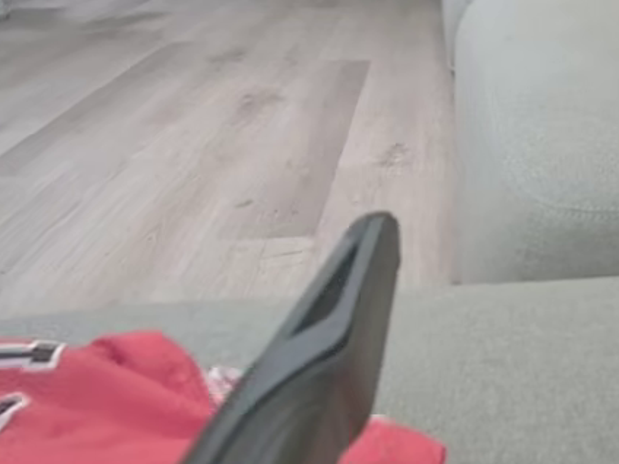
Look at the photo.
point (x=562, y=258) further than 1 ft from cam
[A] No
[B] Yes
[B] Yes
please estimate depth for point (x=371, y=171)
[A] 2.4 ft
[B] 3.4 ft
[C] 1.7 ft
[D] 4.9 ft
[D] 4.9 ft
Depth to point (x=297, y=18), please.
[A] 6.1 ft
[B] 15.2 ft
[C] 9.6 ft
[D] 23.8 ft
[C] 9.6 ft
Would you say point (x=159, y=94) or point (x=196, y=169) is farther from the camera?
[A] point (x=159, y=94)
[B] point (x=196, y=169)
[A] point (x=159, y=94)
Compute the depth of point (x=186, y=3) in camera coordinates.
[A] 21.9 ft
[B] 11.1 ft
[B] 11.1 ft
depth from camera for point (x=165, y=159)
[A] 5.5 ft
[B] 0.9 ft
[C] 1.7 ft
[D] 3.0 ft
[A] 5.5 ft
